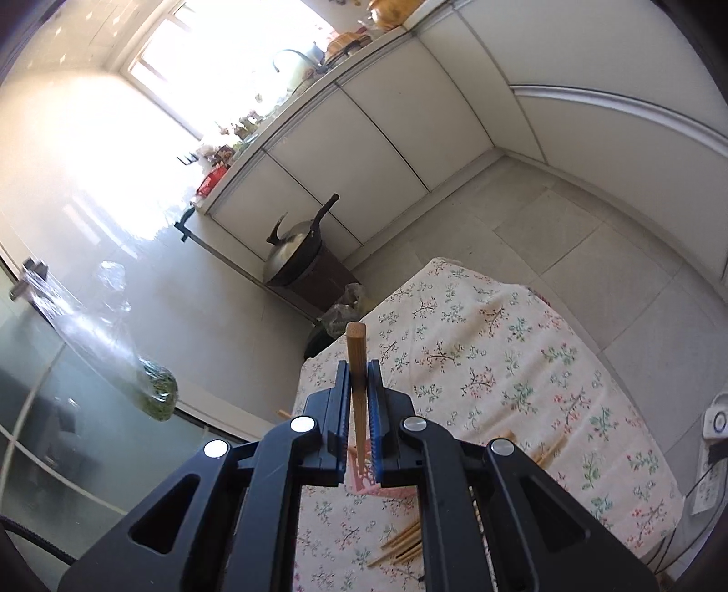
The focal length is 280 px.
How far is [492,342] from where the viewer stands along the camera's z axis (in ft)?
1.333

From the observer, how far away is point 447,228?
1.117 metres

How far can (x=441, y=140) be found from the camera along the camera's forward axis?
104.2 cm

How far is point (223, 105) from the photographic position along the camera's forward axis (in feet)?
4.233

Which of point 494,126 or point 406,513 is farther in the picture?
point 494,126

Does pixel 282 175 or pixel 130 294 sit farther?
pixel 282 175

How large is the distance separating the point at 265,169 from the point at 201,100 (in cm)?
98.8

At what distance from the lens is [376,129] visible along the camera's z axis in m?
0.995

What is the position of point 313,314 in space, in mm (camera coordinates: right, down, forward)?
(-201, 57, 1212)

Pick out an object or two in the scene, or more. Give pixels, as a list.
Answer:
- power strip [707,489]
- wooden chopstick [357,364]

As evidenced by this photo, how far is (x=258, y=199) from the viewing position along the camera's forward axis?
1.122 metres

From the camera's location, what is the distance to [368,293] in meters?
1.235

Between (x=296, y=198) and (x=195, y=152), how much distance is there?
877 millimetres

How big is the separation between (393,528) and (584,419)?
0.304 metres

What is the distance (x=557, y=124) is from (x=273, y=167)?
3.495ft

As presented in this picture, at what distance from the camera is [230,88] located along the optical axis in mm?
1225

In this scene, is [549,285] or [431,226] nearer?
[549,285]

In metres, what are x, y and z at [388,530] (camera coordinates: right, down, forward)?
(0.043, 0.342, 0.315)
